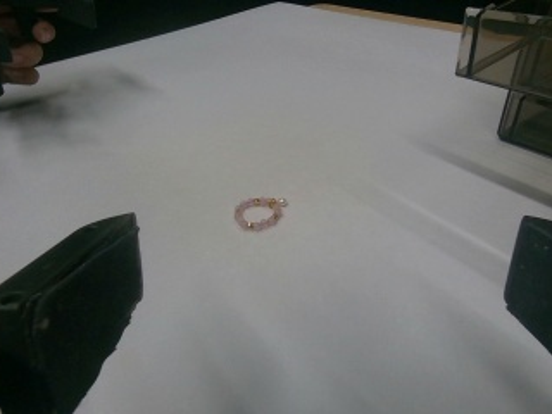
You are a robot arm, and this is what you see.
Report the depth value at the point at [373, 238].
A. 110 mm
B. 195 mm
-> B
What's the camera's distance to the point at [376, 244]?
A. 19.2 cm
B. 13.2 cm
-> A
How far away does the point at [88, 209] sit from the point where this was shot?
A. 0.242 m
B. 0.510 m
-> A
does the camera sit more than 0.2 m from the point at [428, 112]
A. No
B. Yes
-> B
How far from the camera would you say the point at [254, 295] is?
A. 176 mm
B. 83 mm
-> A
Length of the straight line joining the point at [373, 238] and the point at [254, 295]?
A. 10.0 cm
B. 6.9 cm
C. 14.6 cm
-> B
